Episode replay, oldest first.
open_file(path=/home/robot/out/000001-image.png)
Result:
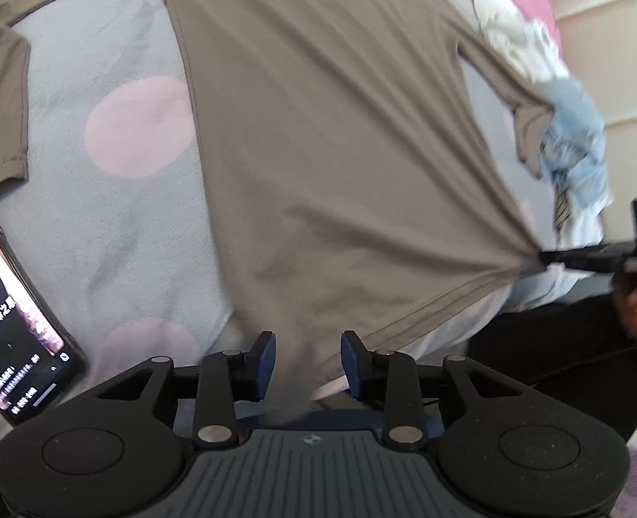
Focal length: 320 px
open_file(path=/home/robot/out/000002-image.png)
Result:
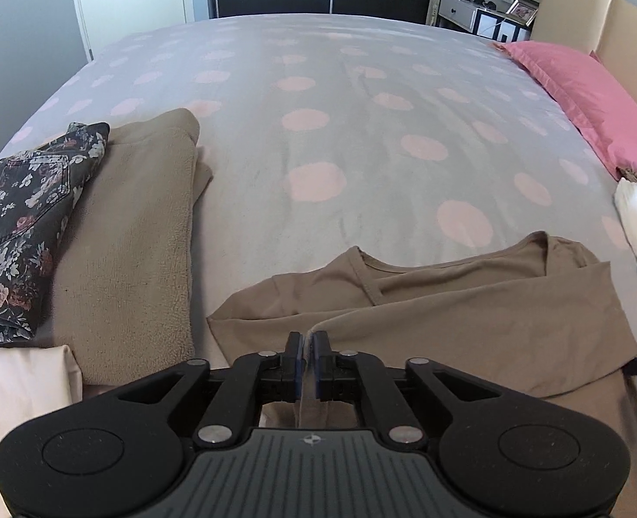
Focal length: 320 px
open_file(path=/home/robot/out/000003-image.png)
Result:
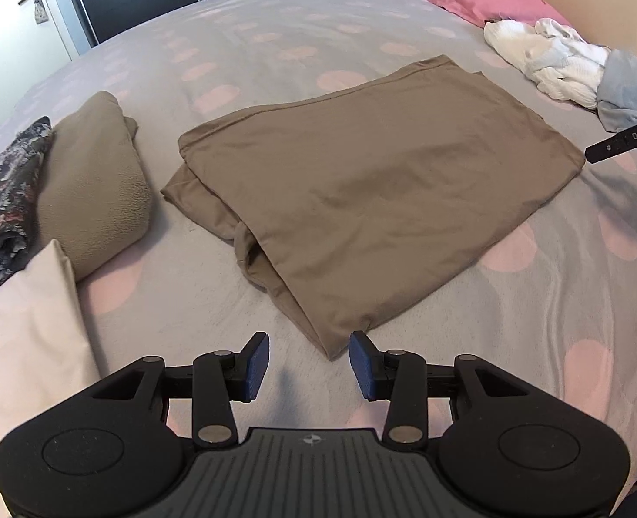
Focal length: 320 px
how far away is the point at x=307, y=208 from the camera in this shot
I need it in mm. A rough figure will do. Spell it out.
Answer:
two hundred fifty-seven millimetres
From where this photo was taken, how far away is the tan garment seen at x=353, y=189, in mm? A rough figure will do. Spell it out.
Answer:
two hundred seventy millimetres
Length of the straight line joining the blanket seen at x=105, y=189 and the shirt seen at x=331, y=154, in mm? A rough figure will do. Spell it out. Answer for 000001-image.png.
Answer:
one hundred fifty-three millimetres
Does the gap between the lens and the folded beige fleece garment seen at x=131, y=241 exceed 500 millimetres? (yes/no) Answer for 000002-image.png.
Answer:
no
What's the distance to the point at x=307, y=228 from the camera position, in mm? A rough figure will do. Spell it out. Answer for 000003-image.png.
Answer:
two hundred forty-six millimetres
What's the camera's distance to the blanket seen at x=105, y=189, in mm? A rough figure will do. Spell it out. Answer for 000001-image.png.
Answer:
one hundred fifty-one millimetres
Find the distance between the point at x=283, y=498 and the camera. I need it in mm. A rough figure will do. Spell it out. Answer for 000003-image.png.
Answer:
forty-three millimetres
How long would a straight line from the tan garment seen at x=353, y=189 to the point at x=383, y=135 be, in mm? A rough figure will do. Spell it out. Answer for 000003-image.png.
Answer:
ninety-six millimetres
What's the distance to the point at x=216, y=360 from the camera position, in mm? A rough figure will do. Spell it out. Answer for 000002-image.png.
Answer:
two hundred thirty-six millimetres
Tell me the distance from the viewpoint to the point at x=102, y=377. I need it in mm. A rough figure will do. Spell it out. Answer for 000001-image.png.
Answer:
one hundred forty-four millimetres
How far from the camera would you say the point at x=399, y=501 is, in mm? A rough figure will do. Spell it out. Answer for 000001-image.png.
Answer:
forty-two millimetres
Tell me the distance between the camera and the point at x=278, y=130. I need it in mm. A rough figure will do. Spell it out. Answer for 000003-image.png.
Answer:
three hundred twenty-two millimetres
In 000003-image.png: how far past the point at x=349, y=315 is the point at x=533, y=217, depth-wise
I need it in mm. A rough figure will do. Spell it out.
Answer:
forty-eight millimetres
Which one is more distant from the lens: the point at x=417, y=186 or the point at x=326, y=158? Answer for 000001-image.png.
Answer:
the point at x=417, y=186
